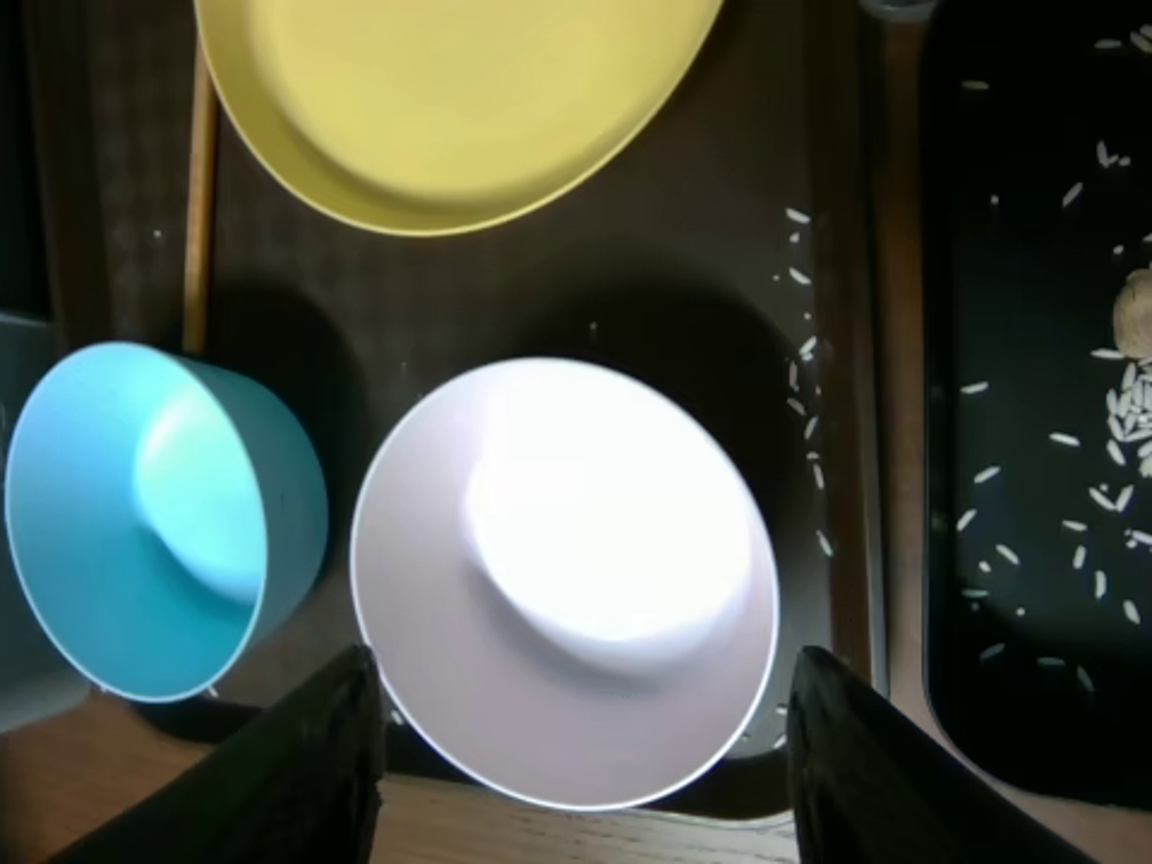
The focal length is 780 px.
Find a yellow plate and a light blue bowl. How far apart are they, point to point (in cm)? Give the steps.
Yellow plate: at (426, 111), depth ≈ 25.4 cm
Light blue bowl: at (164, 471), depth ≈ 30.3 cm
Difference in the image plane ≈ 16.5 cm
Depth difference = 30.3 - 25.4 = 4.9 cm
Straight-line distance = √(difference in the image plane² + depth difference²) = √(16.5² + 4.9²) = 17.2 cm
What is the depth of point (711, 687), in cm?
21.2
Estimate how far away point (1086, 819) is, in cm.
20.5
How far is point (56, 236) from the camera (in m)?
0.311
